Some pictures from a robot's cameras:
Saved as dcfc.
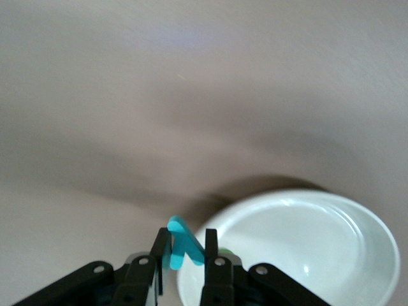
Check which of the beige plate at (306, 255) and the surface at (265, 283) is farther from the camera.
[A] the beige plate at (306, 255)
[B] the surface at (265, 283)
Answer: [A]
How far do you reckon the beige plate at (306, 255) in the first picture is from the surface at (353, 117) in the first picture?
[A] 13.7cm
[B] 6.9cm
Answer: [A]
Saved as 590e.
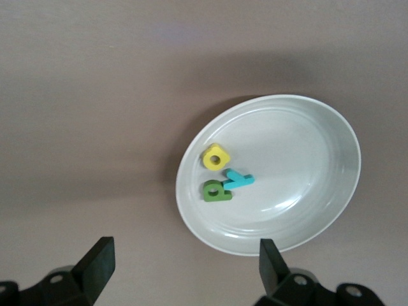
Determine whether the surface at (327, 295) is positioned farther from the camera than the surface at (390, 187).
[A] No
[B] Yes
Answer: [A]
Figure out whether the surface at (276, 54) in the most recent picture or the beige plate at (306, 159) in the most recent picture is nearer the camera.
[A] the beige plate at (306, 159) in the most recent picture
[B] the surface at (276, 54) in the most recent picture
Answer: [B]
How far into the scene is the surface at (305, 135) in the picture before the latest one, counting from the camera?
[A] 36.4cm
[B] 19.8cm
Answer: [B]
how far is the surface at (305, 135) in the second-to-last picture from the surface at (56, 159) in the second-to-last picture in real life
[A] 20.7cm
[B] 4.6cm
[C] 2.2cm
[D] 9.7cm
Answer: [A]
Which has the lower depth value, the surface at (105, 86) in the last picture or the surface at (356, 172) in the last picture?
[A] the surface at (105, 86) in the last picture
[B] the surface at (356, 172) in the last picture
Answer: [A]
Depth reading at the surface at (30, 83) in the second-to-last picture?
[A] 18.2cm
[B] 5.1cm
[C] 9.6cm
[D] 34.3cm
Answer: [A]
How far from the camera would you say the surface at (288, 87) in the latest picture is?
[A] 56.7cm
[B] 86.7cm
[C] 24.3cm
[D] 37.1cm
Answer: [C]
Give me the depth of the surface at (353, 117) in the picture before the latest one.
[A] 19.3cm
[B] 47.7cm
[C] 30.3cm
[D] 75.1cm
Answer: [A]
